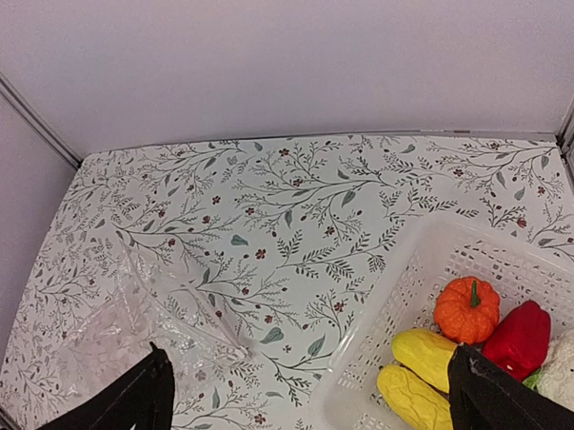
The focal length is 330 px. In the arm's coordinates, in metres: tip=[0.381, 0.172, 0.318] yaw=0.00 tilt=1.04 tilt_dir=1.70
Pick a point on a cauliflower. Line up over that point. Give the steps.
Cauliflower: at (565, 363)
Going straight down, the gripper lands at: (364, 383)
Gap right in the image ≈ 0.221 m
Gap up in the image ≈ -0.024 m (measured parallel to the ground, though from here the point appears above the landing spot)
Image right, in the arm's axes = (cos(yaw), sin(yaw)) = (cos(0.00), sin(0.00)) = (1.000, 0.000)
Image up, in the arm's axes = (-sin(yaw), cos(yaw)) = (0.000, 1.000)
Move = gap right × image right + gap up × image up = 0.221 × (1.000, 0.000) + (-0.024) × (0.000, 1.000) = (0.221, -0.024) m
Target = tip + move = (0.381, 0.172) + (0.221, -0.024) = (0.602, 0.148) m
Distance to move = √(0.221² + (-0.024)²) = 0.222 m
Lined up before moving (within 0.02 m)? 0.222 ≥ 0.02, so no
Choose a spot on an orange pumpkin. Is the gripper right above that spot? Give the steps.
Orange pumpkin: at (466, 314)
Going straight down, the gripper lands at: (364, 383)
Gap right in the image ≈ 0.118 m
Gap up in the image ≈ 0.058 m
Image right, in the arm's axes = (cos(yaw), sin(yaw)) = (cos(0.00), sin(0.00)) = (1.000, 0.000)
Image up, in the arm's axes = (-sin(yaw), cos(yaw)) = (0.000, 1.000)
Move = gap right × image right + gap up × image up = 0.118 × (1.000, 0.000) + 0.058 × (0.000, 1.000) = (0.118, 0.058) m
Target = tip + move = (0.381, 0.172) + (0.118, 0.058) = (0.499, 0.230) m
Distance to move = √(0.118² + 0.058²) = 0.131 m
Lined up (within 0.02 m)? 0.131 ≥ 0.02, so no
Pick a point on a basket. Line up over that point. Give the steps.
Basket: at (447, 247)
Going straight down, the gripper lands at: (364, 383)
Gap right in the image ≈ 0.112 m
Gap up in the image ≈ 0.140 m
Image right, in the arm's axes = (cos(yaw), sin(yaw)) = (cos(0.00), sin(0.00)) = (1.000, 0.000)
Image up, in the arm's axes = (-sin(yaw), cos(yaw)) = (0.000, 1.000)
Move = gap right × image right + gap up × image up = 0.112 × (1.000, 0.000) + 0.140 × (0.000, 1.000) = (0.112, 0.140) m
Target = tip + move = (0.381, 0.172) + (0.112, 0.140) = (0.493, 0.312) m
Distance to move = √(0.112² + 0.140²) = 0.179 m
Lined up before moving (within 0.02 m)? 0.179 ≥ 0.02, so no
